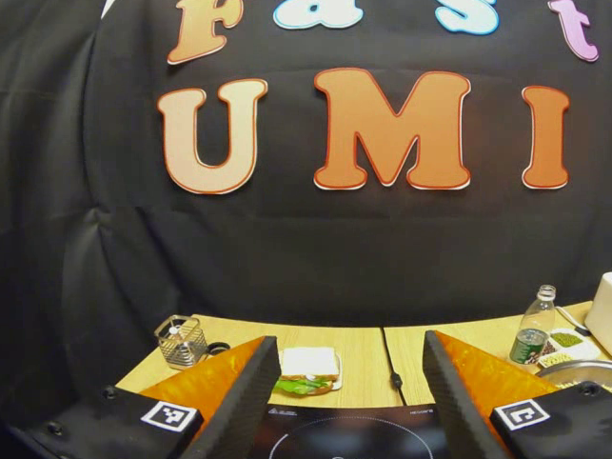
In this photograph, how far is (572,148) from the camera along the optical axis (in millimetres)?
509

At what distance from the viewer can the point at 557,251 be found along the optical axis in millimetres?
575

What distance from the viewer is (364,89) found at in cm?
56.1

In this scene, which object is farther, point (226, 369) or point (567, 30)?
point (567, 30)

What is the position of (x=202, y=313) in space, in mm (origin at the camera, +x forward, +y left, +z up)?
(797, 296, -272)

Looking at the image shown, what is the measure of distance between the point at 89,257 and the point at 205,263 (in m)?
0.326

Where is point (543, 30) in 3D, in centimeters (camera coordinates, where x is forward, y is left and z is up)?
(44.4, -61.7, 59.0)

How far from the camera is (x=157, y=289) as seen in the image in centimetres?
78.2

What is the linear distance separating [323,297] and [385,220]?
25.5 cm

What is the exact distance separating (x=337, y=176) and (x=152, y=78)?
58.8cm

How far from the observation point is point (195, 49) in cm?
61.1

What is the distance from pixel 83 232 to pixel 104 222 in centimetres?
7.2

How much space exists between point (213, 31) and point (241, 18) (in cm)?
8.1

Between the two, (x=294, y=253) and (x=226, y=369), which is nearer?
(x=226, y=369)

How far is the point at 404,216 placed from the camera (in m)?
0.618

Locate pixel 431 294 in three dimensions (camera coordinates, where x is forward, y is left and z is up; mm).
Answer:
(657, -289, -180)

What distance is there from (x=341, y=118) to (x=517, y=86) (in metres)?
0.436

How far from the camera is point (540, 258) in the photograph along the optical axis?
1.926 ft

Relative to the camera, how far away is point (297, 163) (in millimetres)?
630

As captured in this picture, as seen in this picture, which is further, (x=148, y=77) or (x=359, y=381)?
(x=148, y=77)

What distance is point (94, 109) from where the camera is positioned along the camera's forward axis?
63.8 cm
